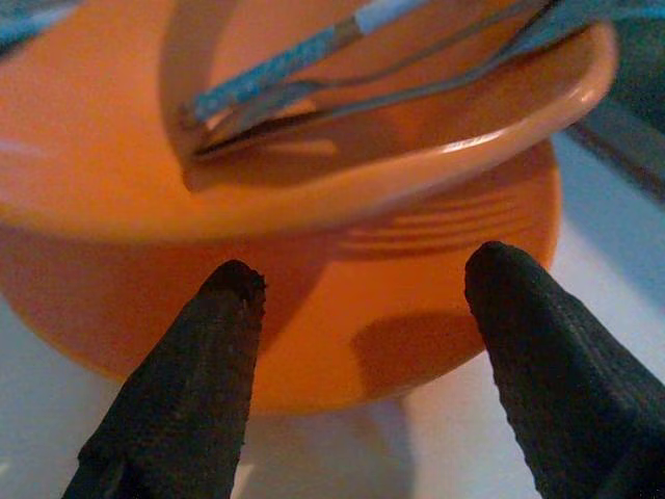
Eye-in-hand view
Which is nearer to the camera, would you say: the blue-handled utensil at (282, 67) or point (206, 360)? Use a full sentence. Of the blue-handled utensil at (282, 67) and point (206, 360), the one in front from the camera's view is point (206, 360).
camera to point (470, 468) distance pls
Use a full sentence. From the lens, point (470, 468) is about 106 mm away.
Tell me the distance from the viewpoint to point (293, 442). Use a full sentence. Point (293, 442) sits 116 mm from the camera.
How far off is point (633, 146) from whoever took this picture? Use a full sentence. The camera sees point (633, 146) at a depth of 180 mm.
